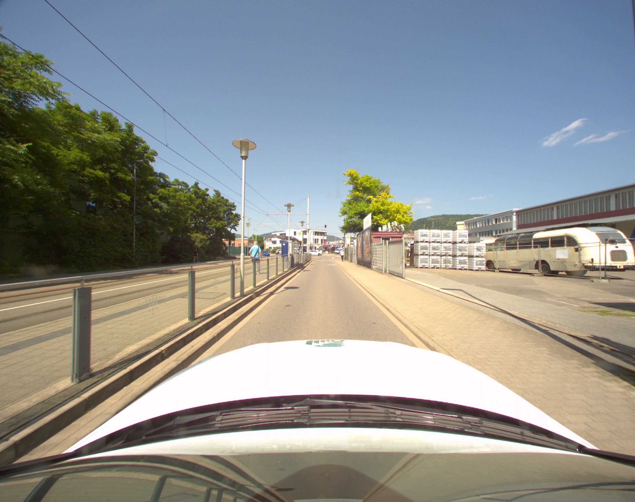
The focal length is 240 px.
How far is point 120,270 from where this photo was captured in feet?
61.0

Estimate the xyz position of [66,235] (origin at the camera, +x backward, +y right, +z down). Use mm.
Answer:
(-15561, -16740, -902)

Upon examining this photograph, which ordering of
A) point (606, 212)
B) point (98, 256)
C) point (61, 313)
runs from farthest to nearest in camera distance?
point (606, 212)
point (98, 256)
point (61, 313)

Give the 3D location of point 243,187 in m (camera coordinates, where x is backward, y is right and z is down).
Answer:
(-6.94, -2.29, -1.78)

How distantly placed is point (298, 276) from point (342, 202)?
24.5 meters

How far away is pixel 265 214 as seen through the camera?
3869cm

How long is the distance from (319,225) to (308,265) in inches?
789

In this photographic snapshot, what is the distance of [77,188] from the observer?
1914cm

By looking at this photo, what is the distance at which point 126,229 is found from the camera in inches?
764

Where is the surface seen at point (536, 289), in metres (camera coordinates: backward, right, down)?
(-9.48, 8.56, 1.58)

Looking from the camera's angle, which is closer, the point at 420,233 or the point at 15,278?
the point at 15,278

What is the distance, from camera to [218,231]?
1335 inches

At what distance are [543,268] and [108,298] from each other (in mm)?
22490

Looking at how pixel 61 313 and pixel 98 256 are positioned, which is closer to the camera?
pixel 61 313

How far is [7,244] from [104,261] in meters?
6.48

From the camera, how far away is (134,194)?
20514 millimetres

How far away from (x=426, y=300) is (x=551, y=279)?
10.8m

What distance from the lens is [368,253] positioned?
19.5m

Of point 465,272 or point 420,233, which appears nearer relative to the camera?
point 465,272

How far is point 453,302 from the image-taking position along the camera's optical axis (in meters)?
6.49

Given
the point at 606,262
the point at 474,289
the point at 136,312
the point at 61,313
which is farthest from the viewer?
the point at 606,262

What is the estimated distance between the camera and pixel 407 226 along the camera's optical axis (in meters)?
34.6

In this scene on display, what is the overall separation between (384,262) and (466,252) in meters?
10.1
